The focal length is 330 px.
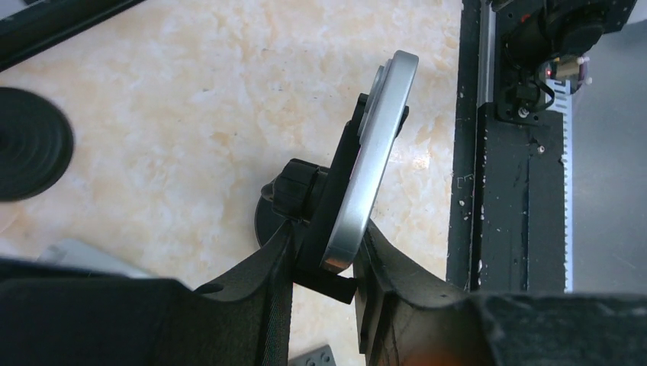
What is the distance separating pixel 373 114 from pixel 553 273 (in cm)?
42.7

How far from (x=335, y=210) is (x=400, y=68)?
0.166ft

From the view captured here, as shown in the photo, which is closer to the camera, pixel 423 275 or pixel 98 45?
pixel 423 275

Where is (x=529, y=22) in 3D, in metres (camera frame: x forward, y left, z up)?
(0.391, -0.241, 0.193)

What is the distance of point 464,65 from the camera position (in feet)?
1.455

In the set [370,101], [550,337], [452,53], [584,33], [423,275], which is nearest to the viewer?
[550,337]

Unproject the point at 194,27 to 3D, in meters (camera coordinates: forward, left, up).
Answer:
(0.373, 0.153, 0.178)

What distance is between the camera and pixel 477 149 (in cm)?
42.9

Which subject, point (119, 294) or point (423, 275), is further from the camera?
point (423, 275)

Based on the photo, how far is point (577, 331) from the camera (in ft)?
0.103

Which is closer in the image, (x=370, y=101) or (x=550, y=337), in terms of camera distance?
(x=550, y=337)

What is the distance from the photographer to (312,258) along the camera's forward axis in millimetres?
111

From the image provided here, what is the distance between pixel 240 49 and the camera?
37.9 centimetres

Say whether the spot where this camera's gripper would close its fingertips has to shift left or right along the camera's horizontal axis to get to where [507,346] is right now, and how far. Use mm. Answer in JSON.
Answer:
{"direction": "right", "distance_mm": 18}

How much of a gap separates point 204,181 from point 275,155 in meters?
0.081

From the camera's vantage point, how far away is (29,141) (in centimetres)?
31.1

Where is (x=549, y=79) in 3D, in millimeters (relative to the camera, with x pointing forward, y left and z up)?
(450, -305, 143)

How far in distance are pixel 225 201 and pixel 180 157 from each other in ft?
0.220

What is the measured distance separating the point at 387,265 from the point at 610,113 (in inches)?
21.38

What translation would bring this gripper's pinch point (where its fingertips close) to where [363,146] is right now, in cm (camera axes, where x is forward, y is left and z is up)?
(-5.8, -1.0, 2.9)

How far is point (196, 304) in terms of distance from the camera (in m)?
0.035

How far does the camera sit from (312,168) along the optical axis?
0.446 feet

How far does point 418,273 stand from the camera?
0.086 m

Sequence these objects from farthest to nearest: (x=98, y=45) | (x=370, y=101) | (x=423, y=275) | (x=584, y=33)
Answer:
(x=98, y=45) → (x=584, y=33) → (x=370, y=101) → (x=423, y=275)

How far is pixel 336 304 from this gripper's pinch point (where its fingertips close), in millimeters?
236

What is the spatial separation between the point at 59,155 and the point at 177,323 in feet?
1.249

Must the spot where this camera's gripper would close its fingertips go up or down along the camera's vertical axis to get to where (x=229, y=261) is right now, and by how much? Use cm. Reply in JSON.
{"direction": "down", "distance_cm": 6.2}
